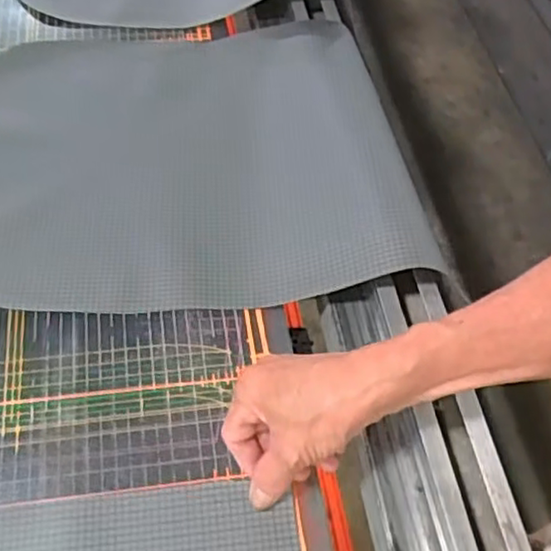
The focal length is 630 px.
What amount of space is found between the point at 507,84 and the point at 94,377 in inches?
64.72

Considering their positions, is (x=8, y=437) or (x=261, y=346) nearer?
(x=8, y=437)

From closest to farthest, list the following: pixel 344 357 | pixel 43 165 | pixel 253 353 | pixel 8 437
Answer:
pixel 344 357 < pixel 8 437 < pixel 253 353 < pixel 43 165

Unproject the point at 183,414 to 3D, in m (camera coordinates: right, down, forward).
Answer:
(-0.069, 0.103, 0.472)

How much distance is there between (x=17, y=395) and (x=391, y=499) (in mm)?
281

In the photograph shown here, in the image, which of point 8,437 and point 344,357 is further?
point 8,437

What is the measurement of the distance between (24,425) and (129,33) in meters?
0.433

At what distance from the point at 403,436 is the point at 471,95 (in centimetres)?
143.1

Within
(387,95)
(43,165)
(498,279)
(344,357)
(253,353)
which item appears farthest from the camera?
(387,95)

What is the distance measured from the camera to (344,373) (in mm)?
393

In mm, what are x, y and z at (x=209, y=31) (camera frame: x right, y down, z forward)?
(-74, -274, 690)

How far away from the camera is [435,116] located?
1.669 meters

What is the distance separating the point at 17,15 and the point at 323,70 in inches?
14.00

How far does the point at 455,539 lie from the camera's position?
42.6cm

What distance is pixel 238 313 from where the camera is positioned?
0.517 meters

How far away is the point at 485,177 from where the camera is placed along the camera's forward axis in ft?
5.269

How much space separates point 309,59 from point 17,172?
12.27 inches

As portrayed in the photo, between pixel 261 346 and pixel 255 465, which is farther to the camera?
pixel 261 346

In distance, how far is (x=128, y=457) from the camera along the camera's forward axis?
1.484 feet

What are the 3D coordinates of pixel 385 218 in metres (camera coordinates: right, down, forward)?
(0.100, -0.052, 0.582)

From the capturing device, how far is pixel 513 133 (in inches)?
65.67

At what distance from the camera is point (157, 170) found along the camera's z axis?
23.91 inches

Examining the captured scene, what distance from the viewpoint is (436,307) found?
0.505m
